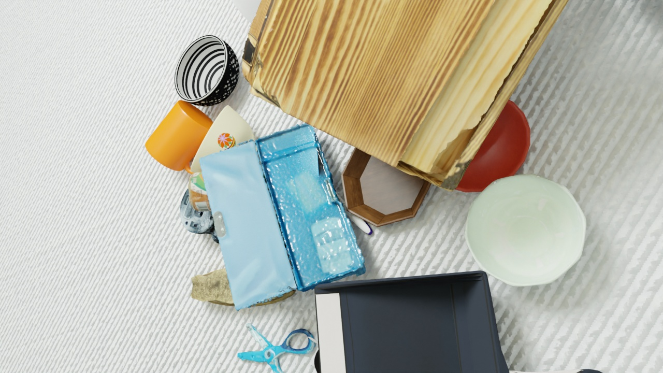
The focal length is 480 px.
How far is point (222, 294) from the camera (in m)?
0.68
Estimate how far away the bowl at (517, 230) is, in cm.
50.9
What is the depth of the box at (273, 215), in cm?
63.5
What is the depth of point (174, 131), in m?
0.78
